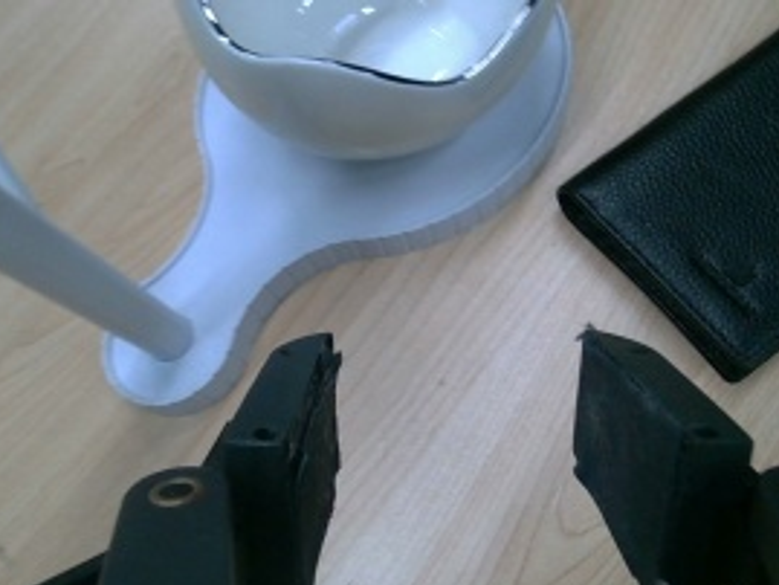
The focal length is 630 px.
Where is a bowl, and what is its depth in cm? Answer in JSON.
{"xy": [366, 79], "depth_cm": 18.5}
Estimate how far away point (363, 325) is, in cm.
25.1
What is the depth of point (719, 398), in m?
0.21
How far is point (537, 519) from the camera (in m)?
0.21
